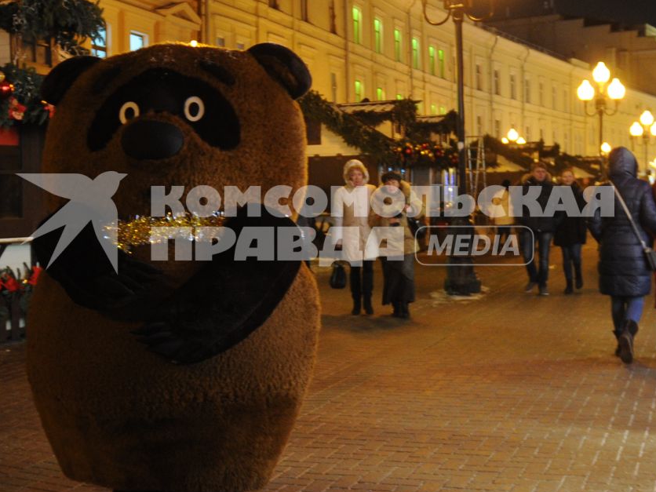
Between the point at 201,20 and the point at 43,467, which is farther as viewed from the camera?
the point at 201,20

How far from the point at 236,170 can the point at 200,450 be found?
0.96 metres

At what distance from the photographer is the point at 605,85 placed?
71.8 feet

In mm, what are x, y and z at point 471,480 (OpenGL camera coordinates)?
(787, -1283, -5599)

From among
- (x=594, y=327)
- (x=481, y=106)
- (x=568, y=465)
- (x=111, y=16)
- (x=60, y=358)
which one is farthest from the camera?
(x=481, y=106)

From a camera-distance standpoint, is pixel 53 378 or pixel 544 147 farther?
pixel 544 147

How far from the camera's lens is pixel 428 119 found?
21.3 m

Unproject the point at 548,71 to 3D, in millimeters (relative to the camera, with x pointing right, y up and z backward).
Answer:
(13572, 10733, -62434)

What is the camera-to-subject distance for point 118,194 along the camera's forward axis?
3430mm

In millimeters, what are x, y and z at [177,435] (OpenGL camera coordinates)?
(-503, -631, -3400)

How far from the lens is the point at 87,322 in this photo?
135 inches

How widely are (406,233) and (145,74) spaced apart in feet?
30.2

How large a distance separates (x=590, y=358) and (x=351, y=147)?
10.9 metres

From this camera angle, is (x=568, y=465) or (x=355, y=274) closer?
(x=568, y=465)

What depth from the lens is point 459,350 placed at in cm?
1029

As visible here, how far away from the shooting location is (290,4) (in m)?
34.8

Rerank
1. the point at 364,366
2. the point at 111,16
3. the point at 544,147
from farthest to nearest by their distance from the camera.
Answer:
the point at 544,147 > the point at 111,16 > the point at 364,366

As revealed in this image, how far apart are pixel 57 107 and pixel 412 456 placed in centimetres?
336

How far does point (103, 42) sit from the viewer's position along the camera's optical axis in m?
22.8

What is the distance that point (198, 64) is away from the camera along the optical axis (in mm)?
3567

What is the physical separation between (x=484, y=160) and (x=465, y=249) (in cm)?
1076

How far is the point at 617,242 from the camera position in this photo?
922cm

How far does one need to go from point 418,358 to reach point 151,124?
22.2ft
